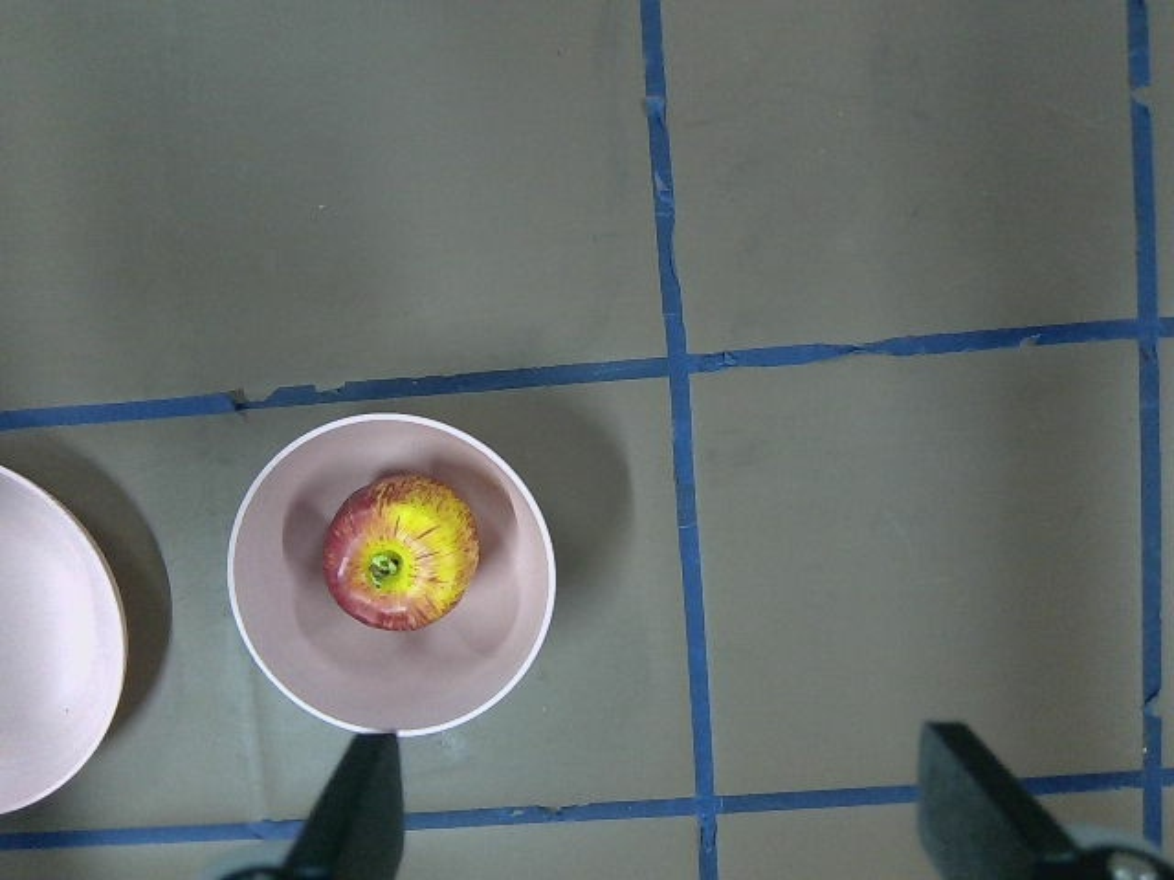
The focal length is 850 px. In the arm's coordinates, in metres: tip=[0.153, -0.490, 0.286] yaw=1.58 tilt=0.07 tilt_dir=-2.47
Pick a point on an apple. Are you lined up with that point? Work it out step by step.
Apple: at (400, 550)
Going straight down, the gripper lands at: (641, 532)
Error right in the picture ≈ -0.110 m
Error up in the picture ≈ 0.002 m
Picture right, in the arm's axes = (cos(yaw), sin(yaw)) = (cos(1.58), sin(1.58)) = (-0.009, 1.000)
Picture up, in the arm's axes = (-sin(yaw), cos(yaw)) = (-1.000, -0.009)
Move = error right × picture right + error up × picture up = -0.110 × (-0.009, 1.000) + 0.002 × (-1.000, -0.009) = (-0.001, -0.110) m
Goal = tip + move = (0.153, -0.490) + (-0.001, -0.110) = (0.152, -0.600) m
Distance to move = √((-0.001)² + (-0.110)²) = 0.110 m
Lined up (within 0.02 m)? 0.110 ≥ 0.02, so no
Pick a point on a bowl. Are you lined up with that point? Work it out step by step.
Bowl: at (63, 627)
Going straight down, the gripper lands at: (641, 532)
Error right in the picture ≈ -0.314 m
Error up in the picture ≈ -0.050 m
Picture right, in the arm's axes = (cos(yaw), sin(yaw)) = (cos(1.58), sin(1.58)) = (-0.009, 1.000)
Picture up, in the arm's axes = (-sin(yaw), cos(yaw)) = (-1.000, -0.009)
Move = error right × picture right + error up × picture up = -0.314 × (-0.009, 1.000) + (-0.050) × (-1.000, -0.009) = (0.053, -0.314) m
Goal = tip + move = (0.153, -0.490) + (0.053, -0.314) = (0.206, -0.804) m
Distance to move = √(0.053² + (-0.314)²) = 0.318 m
Lined up (within 0.02 m)? 0.318 ≥ 0.02, so no
